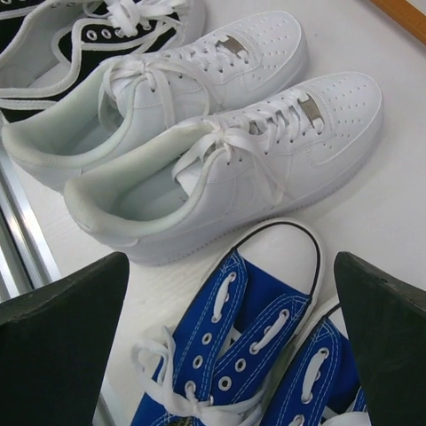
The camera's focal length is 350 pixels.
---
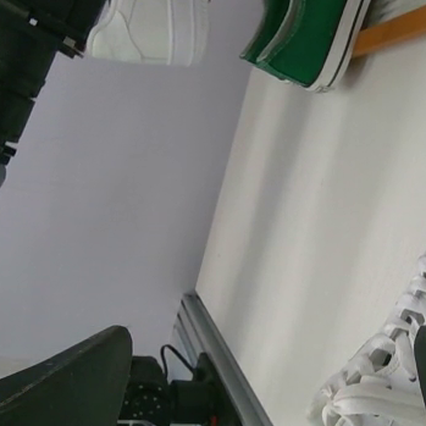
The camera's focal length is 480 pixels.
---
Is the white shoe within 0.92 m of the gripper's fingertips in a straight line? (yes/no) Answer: yes
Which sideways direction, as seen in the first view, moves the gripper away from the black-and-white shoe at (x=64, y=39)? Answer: right
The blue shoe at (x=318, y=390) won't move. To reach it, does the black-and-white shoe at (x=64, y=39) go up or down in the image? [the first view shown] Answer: down
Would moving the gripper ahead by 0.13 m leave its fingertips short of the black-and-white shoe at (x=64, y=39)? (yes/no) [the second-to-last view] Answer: yes
